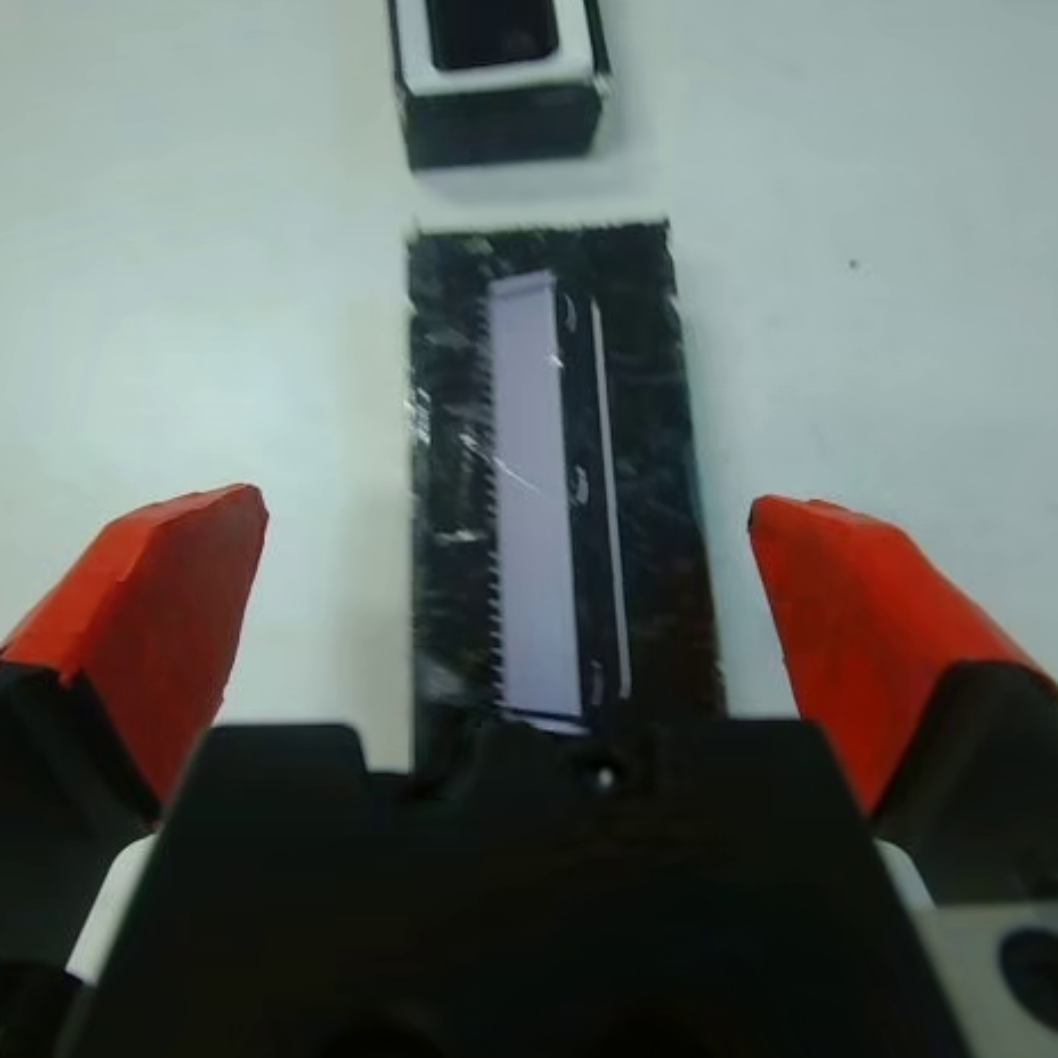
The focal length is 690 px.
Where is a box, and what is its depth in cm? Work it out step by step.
Location: (500, 78)
Edges: (397, 84), (606, 67)
Apparent size = sqrt((606 - 397)^2 + (84 - 67)^2) = 210 px
Actual size: about 4.7 cm
Depth = focal length * actual size / apparent size = 690 * 4.7 / 210 = 15.4 cm
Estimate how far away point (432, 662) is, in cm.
12.0
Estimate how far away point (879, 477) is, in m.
0.156
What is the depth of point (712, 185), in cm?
17.4
